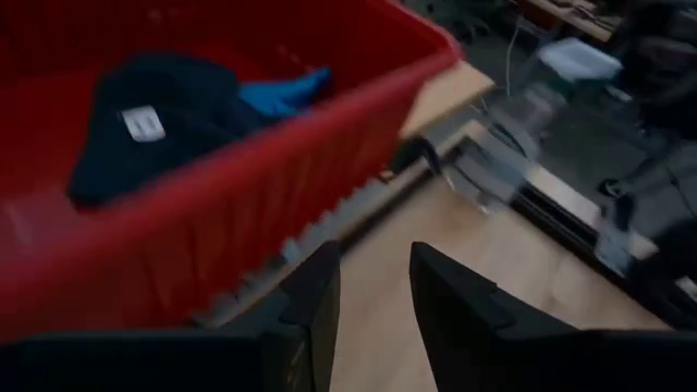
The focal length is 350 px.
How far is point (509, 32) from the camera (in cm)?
324.4
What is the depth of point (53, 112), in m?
0.401
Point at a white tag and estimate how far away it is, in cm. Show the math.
Position in the image: (142, 119)
Edge pixels: (129, 131), (157, 117)
Size in the image = sqrt((157 - 129)^2 + (131 - 117)^2) = 31 px
Physical size ≈ 3.3 cm
Distance from the camera = focal length * physical size / size in the image = 350 * 3.3 / 31 = 37.3 cm
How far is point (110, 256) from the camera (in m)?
0.166
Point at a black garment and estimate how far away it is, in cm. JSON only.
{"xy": [182, 85], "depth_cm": 42.8}
